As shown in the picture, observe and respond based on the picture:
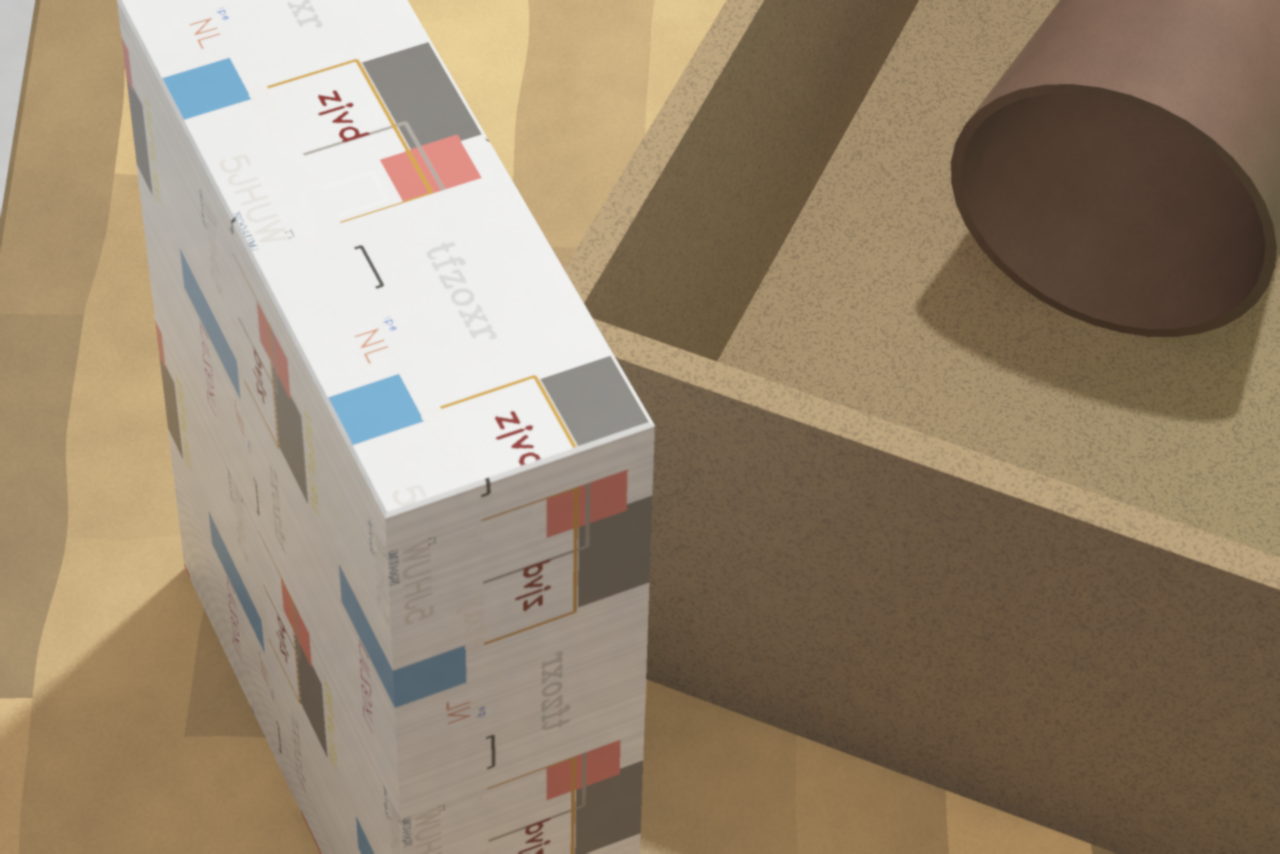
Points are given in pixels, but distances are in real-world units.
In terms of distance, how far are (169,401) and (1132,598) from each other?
236mm

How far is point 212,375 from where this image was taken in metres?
0.881

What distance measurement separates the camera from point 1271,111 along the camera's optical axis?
1007 mm

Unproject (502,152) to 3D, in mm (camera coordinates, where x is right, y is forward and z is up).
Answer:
(-38, 1096, 76)

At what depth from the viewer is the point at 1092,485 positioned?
3.349 feet

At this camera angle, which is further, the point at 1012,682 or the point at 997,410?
the point at 997,410

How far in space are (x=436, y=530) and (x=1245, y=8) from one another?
0.342m

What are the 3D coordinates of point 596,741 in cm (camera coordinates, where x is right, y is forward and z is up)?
(-0.9, 85.2, -6.8)

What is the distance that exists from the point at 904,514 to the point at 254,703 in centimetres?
18.0

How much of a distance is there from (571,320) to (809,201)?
29.9cm

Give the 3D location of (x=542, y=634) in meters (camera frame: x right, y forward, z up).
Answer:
(-0.020, 0.812, -0.043)

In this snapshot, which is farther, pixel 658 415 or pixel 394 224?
pixel 658 415

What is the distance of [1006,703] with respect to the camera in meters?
0.927

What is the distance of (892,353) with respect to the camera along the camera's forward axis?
1.047 meters

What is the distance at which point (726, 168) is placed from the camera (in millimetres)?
985

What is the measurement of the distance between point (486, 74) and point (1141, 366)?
206mm

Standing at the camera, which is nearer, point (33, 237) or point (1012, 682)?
point (1012, 682)

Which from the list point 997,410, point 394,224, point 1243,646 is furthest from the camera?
point 997,410

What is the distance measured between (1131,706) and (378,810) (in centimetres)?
17.7

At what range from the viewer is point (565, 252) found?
1073mm

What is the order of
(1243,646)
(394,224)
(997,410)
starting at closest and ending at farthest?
(394,224) < (1243,646) < (997,410)

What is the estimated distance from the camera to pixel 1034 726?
3.049 feet

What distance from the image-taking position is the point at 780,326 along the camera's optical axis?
1053 millimetres
